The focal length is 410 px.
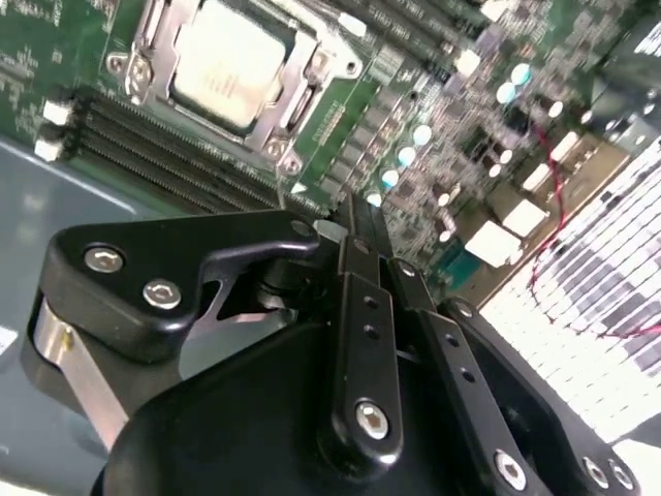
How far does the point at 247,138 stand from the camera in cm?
19.8

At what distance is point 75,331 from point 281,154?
5.86 inches

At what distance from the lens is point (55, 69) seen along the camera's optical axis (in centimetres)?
19.1

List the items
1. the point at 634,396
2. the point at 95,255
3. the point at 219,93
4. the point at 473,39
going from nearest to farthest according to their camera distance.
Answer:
the point at 95,255 < the point at 473,39 < the point at 219,93 < the point at 634,396

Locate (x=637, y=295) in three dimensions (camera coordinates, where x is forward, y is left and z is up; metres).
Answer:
(0.263, -0.201, -0.032)

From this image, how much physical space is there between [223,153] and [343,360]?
0.536ft

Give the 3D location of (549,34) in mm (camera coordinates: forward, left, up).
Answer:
(178, -97, 93)

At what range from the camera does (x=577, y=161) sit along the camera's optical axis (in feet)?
0.628

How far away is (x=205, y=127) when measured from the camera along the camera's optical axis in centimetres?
19.9

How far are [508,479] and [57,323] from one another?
3.12 inches

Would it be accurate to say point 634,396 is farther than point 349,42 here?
Yes

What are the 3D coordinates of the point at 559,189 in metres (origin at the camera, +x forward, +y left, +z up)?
(0.197, -0.111, 0.027)

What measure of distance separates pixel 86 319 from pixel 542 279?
0.271 meters

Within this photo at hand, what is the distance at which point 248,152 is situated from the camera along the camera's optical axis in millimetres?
207

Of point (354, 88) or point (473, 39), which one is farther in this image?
point (354, 88)

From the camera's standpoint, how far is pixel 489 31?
0.533 feet

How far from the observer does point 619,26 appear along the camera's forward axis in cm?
17.6

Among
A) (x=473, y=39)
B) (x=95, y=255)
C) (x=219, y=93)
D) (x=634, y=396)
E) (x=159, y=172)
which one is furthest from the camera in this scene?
(x=634, y=396)

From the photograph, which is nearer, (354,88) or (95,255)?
(95,255)

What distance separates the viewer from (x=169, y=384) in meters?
0.070

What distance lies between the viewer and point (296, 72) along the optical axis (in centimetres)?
18.3

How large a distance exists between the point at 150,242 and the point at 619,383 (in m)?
0.375

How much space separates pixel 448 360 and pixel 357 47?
150 mm
